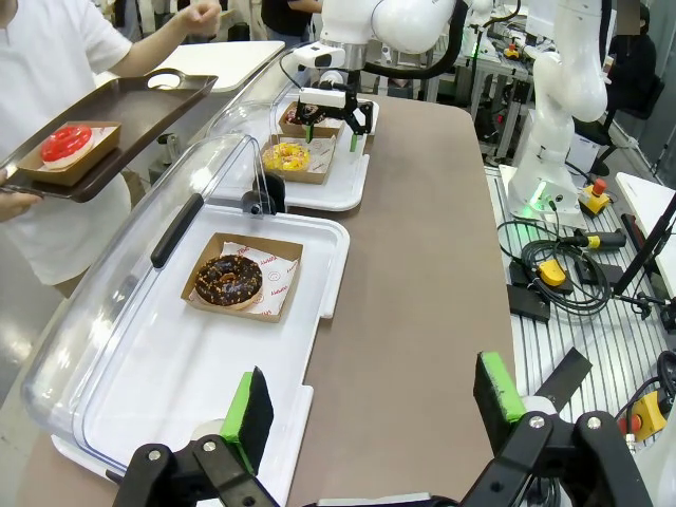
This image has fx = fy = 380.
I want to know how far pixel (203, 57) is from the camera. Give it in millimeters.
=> Approx. 1315 mm.
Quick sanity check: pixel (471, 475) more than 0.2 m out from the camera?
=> Yep.
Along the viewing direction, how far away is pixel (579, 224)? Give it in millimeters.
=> Approx. 873 mm.
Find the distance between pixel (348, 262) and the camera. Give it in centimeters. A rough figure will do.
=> Approx. 58 cm.
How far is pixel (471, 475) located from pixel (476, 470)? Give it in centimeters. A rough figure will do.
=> Approx. 1 cm.
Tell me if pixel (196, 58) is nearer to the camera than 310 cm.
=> Yep.
